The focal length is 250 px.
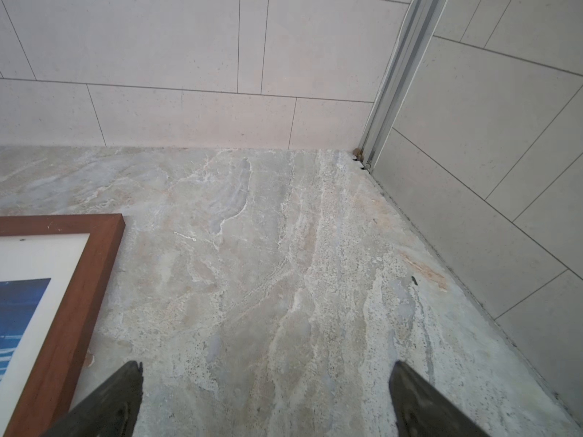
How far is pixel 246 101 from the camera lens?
39.6 cm

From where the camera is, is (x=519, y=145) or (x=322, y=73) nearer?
(x=519, y=145)

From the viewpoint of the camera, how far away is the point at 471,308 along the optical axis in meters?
0.25

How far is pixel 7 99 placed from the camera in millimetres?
305

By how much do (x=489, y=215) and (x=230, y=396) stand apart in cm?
32.3

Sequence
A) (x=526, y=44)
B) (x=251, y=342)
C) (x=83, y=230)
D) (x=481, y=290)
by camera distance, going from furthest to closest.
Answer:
(x=481, y=290), (x=526, y=44), (x=83, y=230), (x=251, y=342)

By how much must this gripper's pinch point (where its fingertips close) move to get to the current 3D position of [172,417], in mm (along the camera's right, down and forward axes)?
(-63, 61, 50)

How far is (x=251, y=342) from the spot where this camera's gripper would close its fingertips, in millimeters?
103

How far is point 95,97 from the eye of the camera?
0.34 m

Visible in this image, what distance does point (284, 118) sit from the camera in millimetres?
428

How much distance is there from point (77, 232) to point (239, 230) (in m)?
0.16

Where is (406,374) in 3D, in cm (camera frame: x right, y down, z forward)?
(3.8, 4.9, 8.3)

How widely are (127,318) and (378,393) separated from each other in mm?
197

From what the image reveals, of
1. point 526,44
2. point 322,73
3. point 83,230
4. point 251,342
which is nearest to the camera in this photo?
point 251,342

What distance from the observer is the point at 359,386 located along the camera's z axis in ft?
0.58

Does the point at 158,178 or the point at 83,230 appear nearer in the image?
the point at 83,230

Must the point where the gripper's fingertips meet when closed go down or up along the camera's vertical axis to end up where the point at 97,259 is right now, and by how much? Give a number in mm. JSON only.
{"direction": "up", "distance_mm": 22}

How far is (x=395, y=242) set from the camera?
0.31 m

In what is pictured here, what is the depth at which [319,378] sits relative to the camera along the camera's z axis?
0.578 feet

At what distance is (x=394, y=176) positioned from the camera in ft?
1.42

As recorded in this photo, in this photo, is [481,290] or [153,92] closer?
[481,290]

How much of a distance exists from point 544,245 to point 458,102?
7.10 inches

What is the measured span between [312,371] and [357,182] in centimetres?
28.1

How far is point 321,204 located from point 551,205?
0.709 feet

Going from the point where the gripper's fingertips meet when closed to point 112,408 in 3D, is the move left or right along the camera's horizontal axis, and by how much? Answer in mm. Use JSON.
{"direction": "left", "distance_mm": 45}

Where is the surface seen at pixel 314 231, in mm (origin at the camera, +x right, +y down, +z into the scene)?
(25, 16, 293)

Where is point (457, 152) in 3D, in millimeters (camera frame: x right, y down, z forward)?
(206, -76, 339)
